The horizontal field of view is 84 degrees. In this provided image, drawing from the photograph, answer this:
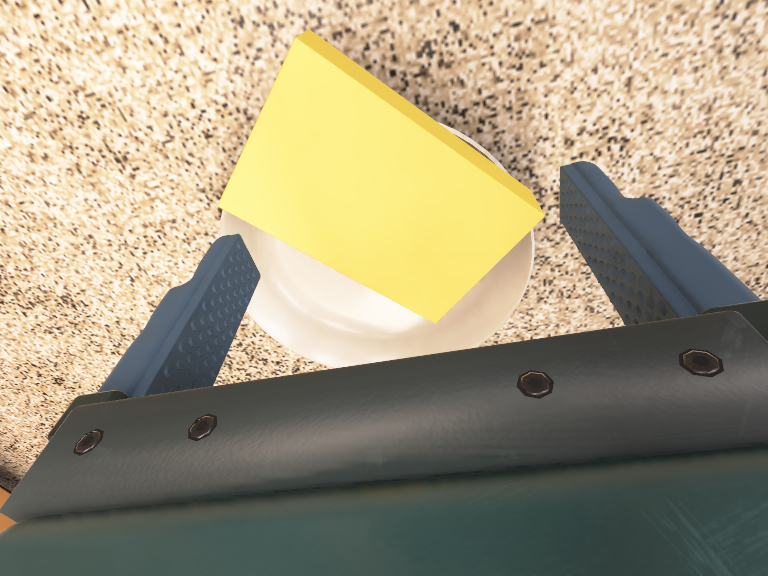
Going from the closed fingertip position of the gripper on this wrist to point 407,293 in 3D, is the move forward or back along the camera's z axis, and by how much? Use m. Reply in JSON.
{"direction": "forward", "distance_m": 0.096}

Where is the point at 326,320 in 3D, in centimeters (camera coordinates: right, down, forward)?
(-4.6, 2.6, 34.3)

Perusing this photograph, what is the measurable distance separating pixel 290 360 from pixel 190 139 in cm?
21.2

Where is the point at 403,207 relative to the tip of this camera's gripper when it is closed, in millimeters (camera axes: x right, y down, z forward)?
(6, -18, 62)

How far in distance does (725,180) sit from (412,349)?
0.798 ft

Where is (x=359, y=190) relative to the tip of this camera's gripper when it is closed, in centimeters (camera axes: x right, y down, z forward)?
(-1.6, -2.6, 5.8)

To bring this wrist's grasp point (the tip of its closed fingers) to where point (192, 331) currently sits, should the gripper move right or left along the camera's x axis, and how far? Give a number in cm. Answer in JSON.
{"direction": "left", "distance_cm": 5.7}

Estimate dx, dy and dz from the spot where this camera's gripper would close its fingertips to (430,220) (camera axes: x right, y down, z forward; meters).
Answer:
(0.020, -0.012, 0.066)

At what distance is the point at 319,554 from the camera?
0.05m

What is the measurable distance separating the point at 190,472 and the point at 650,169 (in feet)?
1.04

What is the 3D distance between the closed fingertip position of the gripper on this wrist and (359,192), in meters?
0.07

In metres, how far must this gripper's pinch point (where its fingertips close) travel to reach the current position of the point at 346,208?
0.07

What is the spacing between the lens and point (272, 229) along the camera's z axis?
0.22 metres

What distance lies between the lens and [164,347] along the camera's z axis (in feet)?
0.36

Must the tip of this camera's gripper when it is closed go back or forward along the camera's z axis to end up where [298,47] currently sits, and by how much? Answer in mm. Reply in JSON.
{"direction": "forward", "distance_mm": 21}

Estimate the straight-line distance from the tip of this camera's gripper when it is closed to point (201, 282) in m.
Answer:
0.07

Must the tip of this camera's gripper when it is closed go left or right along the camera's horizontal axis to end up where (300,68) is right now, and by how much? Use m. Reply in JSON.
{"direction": "left", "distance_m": 0.039}

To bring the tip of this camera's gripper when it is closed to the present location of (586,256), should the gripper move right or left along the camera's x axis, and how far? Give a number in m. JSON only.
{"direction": "right", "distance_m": 0.055}

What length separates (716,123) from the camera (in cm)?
26.1

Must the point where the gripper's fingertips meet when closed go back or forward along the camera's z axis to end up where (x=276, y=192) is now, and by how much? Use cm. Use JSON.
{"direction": "forward", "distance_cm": 6.0}
